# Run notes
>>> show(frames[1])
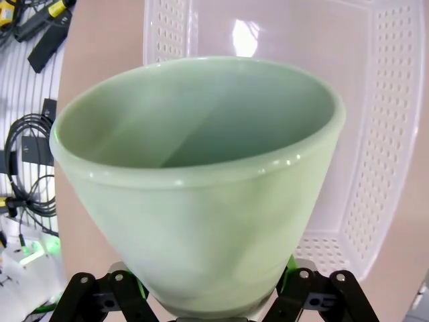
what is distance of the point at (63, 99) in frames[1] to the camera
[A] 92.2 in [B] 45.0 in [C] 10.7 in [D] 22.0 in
C

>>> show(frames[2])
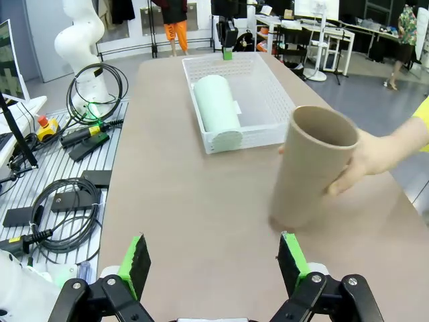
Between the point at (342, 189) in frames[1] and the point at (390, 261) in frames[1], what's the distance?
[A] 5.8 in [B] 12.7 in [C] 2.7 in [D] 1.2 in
A

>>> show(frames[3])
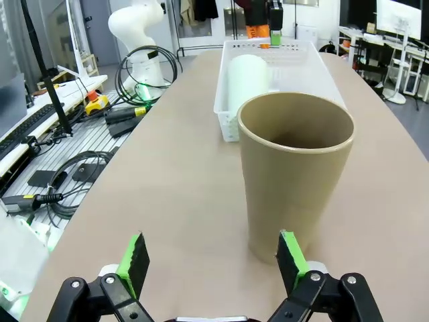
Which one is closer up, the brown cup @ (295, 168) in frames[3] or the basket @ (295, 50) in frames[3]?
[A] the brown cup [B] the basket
A

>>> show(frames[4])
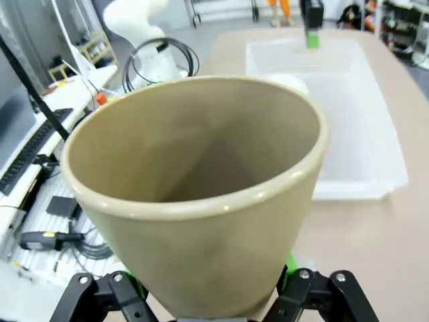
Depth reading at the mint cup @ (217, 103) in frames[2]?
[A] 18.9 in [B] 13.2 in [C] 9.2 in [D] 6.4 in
A

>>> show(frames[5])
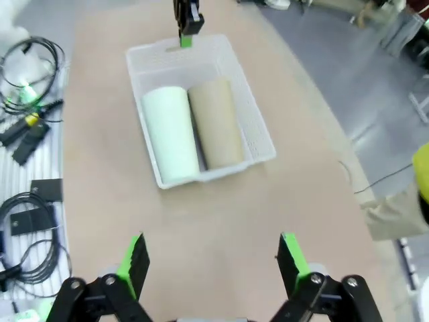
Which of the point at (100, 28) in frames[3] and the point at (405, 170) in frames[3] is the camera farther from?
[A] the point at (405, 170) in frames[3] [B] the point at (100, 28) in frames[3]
B

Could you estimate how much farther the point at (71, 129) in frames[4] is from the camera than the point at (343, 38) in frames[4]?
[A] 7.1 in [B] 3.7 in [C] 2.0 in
A

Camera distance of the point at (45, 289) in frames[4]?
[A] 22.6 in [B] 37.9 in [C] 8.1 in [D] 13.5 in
D

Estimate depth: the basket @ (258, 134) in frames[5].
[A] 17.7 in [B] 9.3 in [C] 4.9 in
A

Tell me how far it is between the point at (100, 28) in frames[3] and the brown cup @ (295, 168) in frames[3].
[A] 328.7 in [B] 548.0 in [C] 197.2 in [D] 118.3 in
C

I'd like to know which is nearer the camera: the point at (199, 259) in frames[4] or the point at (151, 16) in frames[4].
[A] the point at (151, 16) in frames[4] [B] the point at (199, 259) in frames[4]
B

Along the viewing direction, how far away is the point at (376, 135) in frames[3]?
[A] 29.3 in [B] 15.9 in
B

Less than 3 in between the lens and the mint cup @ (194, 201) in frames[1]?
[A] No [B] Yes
B

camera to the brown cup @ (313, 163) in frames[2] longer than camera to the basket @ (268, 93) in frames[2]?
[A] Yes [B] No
B

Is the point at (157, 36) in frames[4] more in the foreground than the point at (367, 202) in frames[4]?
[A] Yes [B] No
B

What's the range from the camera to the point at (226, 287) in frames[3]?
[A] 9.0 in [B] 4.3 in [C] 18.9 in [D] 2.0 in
A

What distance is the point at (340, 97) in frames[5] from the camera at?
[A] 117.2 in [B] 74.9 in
B

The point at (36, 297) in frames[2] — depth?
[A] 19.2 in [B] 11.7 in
B

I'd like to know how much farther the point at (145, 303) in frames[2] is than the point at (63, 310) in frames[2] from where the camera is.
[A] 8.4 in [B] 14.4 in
A

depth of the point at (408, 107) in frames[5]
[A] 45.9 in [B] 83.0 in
B

